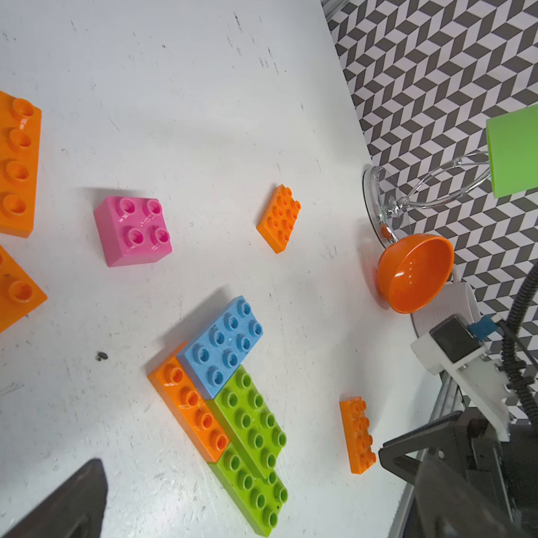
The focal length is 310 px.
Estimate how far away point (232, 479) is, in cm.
19.5
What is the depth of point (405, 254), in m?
0.41
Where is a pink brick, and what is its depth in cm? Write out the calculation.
Pixel: (130, 221)
Opposite edges: (99, 237), (164, 221)
Apparent size = √((164 - 99)² + (237 - 221)²) = 67 px
Actual size ≈ 3.7 cm
Distance = focal length · actual size / apparent size = 310 · 3.7 / 67 = 17.1 cm
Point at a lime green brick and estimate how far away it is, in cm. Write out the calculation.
Pixel: (239, 409)
Opposite edges: (225, 385), (275, 463)
Apparent size = √((275 - 225)² + (463 - 385)²) = 93 px
Actual size ≈ 6.2 cm
Distance = focal length · actual size / apparent size = 310 · 6.2 / 93 = 20.7 cm
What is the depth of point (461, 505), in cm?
7.2
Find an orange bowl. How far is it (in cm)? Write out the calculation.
Pixel: (418, 260)
Opposite edges: (398, 241), (434, 297)
Apparent size = √((434 - 398)² + (297 - 241)²) = 67 px
Actual size ≈ 9.8 cm
Distance = focal length · actual size / apparent size = 310 · 9.8 / 67 = 45.3 cm
